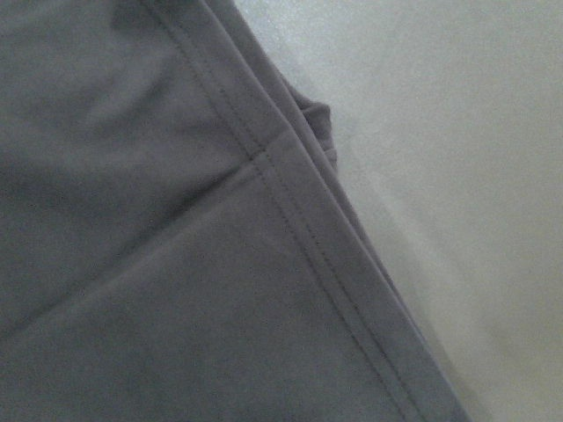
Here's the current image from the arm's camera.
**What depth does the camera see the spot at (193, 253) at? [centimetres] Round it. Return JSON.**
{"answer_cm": 16}

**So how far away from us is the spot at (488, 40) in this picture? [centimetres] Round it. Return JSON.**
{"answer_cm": 17}

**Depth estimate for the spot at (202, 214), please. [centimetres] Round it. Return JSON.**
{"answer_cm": 16}

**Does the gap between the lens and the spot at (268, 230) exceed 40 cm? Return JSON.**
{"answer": false}

